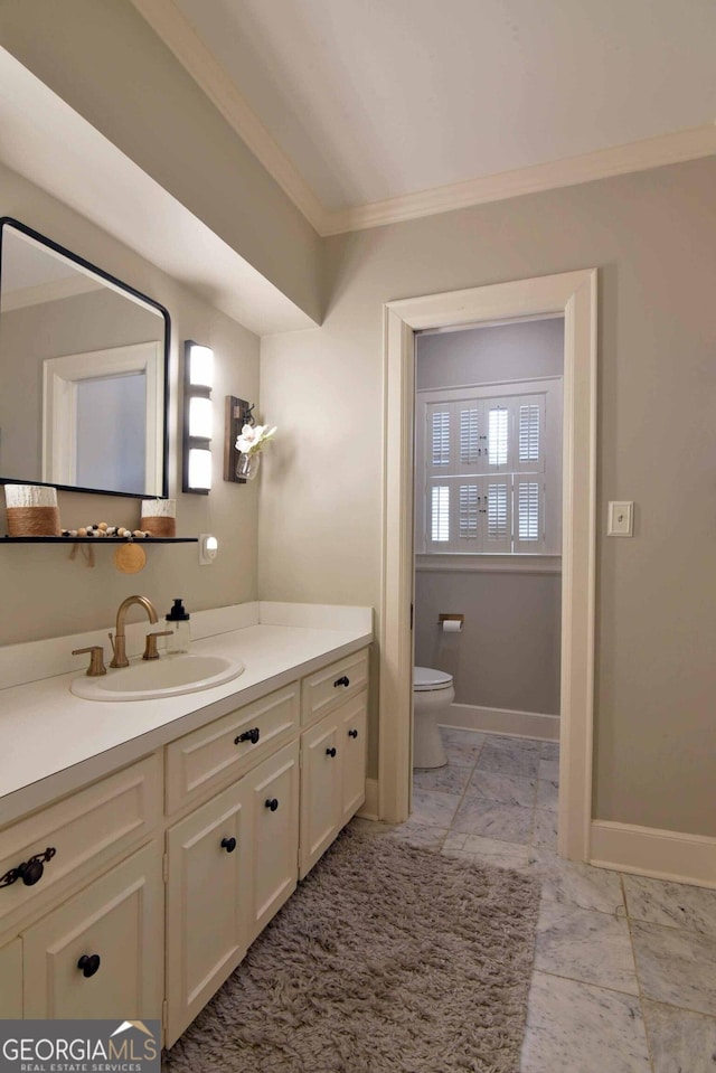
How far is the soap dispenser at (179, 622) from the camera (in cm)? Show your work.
Edges: (176, 598), (179, 653)
True size ≈ 18.0 cm
Size in the image = √((179 − 176)² + (653 − 598)²) = 55 px
Focal length ≈ 550 px
Depth = focal length × true size / size in the image = 550 × 18.0 / 55 = 180.0 cm
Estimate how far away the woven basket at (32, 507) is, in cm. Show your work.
Edges: (5, 510), (58, 510)
True size ≈ 13.2 cm
Size in the image = 58 − 5 = 53 px
Depth = focal length × true size / size in the image = 550 × 13.2 / 53 = 137.0 cm
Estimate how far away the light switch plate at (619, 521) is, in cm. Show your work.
Edges: (620, 501), (620, 538)
True size ≈ 13.6 cm
Size in the image = 538 − 501 = 37 px
Depth = focal length × true size / size in the image = 550 × 13.6 / 37 = 202.2 cm
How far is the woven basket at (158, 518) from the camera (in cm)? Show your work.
Edges: (158, 498), (158, 537)
True size ≈ 13.1 cm
Size in the image = 537 − 498 = 39 px
Depth = focal length × true size / size in the image = 550 × 13.1 / 39 = 184.7 cm
